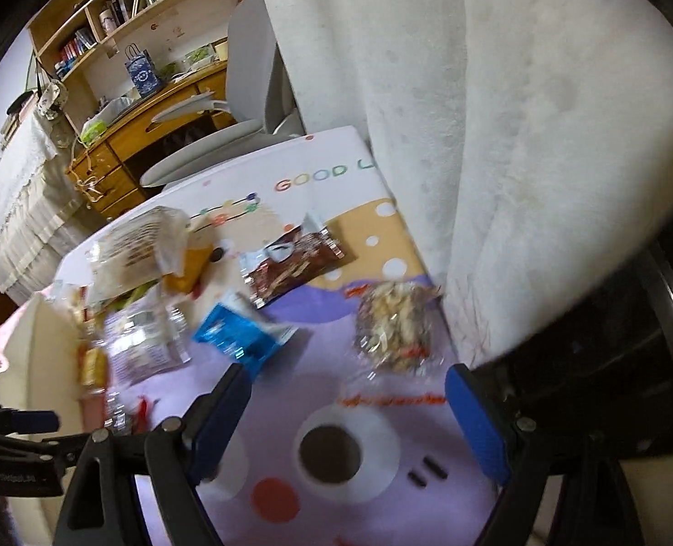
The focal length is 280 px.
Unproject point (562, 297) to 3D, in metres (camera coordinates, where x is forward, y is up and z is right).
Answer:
(0.047, -0.005, 0.050)

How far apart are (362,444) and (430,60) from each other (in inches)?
7.64

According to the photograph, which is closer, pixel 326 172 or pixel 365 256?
pixel 365 256

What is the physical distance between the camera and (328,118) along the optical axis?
376 mm

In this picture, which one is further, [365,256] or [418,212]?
[365,256]

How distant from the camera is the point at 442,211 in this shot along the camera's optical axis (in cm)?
13.5

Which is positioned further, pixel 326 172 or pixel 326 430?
pixel 326 172

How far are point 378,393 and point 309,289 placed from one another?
9.3 cm

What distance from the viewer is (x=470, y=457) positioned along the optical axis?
4.89 inches

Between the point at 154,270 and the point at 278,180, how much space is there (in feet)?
0.551

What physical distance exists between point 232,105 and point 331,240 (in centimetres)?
75.7

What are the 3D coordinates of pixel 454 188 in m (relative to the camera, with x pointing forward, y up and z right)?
(0.116, 0.039, 0.053)

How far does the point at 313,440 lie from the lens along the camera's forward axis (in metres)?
0.150

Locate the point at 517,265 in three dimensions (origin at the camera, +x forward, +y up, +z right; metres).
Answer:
(0.061, 0.003, 0.046)

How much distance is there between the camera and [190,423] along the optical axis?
0.068m

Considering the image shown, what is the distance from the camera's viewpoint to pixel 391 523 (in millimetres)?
111

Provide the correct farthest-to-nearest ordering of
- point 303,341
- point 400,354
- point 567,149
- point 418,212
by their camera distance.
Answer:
point 303,341, point 418,212, point 400,354, point 567,149

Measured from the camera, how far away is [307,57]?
294mm

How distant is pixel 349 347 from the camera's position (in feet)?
0.592

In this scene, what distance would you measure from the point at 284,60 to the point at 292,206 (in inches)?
10.59

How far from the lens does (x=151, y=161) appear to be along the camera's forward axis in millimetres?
1132

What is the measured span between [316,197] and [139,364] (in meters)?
0.226

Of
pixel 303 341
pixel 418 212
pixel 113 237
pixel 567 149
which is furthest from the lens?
pixel 113 237
